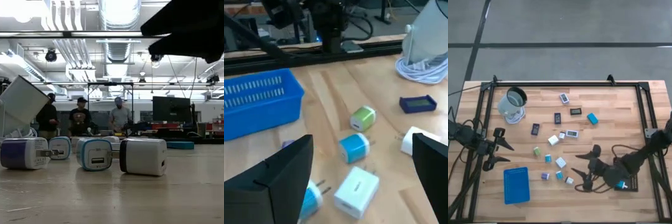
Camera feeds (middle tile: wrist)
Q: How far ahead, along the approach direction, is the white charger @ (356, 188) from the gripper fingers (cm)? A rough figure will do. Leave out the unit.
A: 9
